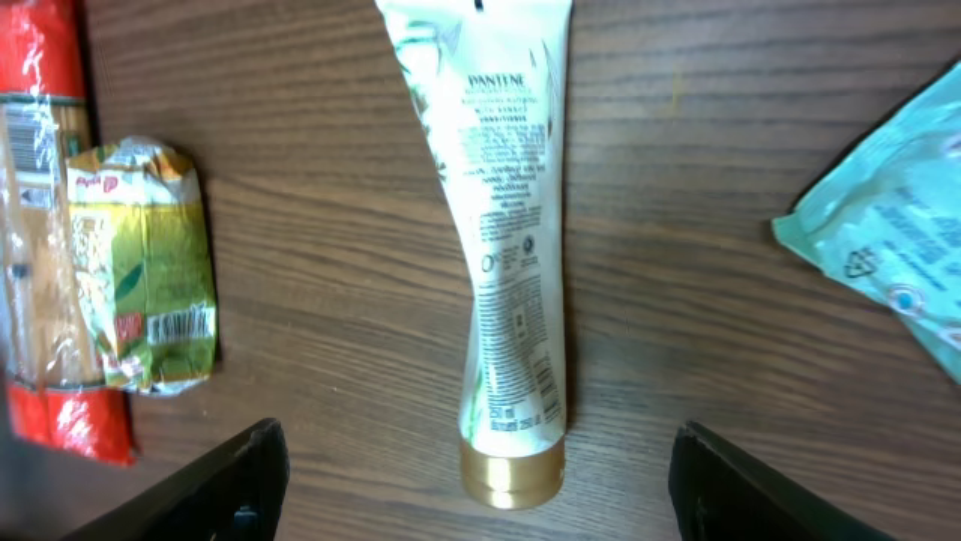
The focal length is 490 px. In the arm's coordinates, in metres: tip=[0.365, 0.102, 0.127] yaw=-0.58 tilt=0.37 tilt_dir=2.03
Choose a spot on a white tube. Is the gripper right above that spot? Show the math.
White tube: at (503, 271)
Going straight down, the gripper lands at: (572, 276)
Error right in the image ≈ -0.019 m
Error up in the image ≈ 0.011 m
Image right, in the arm's axes = (cos(yaw), sin(yaw)) = (cos(-0.58), sin(-0.58)) = (0.836, -0.548)
Image up, in the arm's axes = (-sin(yaw), cos(yaw)) = (0.548, 0.836)
Move = error right × image right + error up × image up = -0.019 × (0.836, -0.548) + 0.011 × (0.548, 0.836) = (-0.010, 0.020) m
New position = tip + move = (0.365, 0.102) + (-0.010, 0.020) = (0.355, 0.122) m
Distance to move = √((-0.010)² + 0.020²) = 0.022 m
Lined up (within 0.02 m)? 0.022 ≥ 0.02, so no
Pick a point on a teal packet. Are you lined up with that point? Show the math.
Teal packet: at (901, 239)
Going straight down, the gripper lands at: (572, 276)
Error right in the image ≈ 0.109 m
Error up in the image ≈ 0.027 m
Image right, in the arm's axes = (cos(yaw), sin(yaw)) = (cos(-0.58), sin(-0.58)) = (0.836, -0.548)
Image up, in the arm's axes = (-sin(yaw), cos(yaw)) = (0.548, 0.836)
Move = error right × image right + error up × image up = 0.109 × (0.836, -0.548) + 0.027 × (0.548, 0.836) = (0.106, -0.037) m
New position = tip + move = (0.365, 0.102) + (0.106, -0.037) = (0.471, 0.065) m
Distance to move = √(0.106² + (-0.037)²) = 0.112 m
Lined up (within 0.02 m)? 0.112 ≥ 0.02, so no
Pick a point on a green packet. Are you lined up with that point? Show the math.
Green packet: at (147, 263)
Going straight down, the gripper lands at: (572, 276)
Error right in the image ≈ -0.219 m
Error up in the image ≈ -0.004 m
Image right, in the arm's axes = (cos(yaw), sin(yaw)) = (cos(-0.58), sin(-0.58)) = (0.836, -0.548)
Image up, in the arm's axes = (-sin(yaw), cos(yaw)) = (0.548, 0.836)
Move = error right × image right + error up × image up = -0.219 × (0.836, -0.548) + (-0.004) × (0.548, 0.836) = (-0.185, 0.117) m
New position = tip + move = (0.365, 0.102) + (-0.185, 0.117) = (0.180, 0.219) m
Distance to move = √((-0.185)² + 0.117²) = 0.219 m
Lined up (within 0.02 m)? 0.219 ≥ 0.02, so no
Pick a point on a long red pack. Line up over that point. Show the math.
Long red pack: at (36, 196)
Going straight down, the gripper lands at: (572, 276)
Error right in the image ≈ -0.309 m
Error up in the image ≈ 0.028 m
Image right, in the arm's axes = (cos(yaw), sin(yaw)) = (cos(-0.58), sin(-0.58)) = (0.836, -0.548)
Image up, in the arm's axes = (-sin(yaw), cos(yaw)) = (0.548, 0.836)
Move = error right × image right + error up × image up = -0.309 × (0.836, -0.548) + 0.028 × (0.548, 0.836) = (-0.243, 0.193) m
New position = tip + move = (0.365, 0.102) + (-0.243, 0.193) = (0.122, 0.295) m
Distance to move = √((-0.243)² + 0.193²) = 0.310 m
Lined up to begin with (within 0.02 m)? 0.310 ≥ 0.02, so no
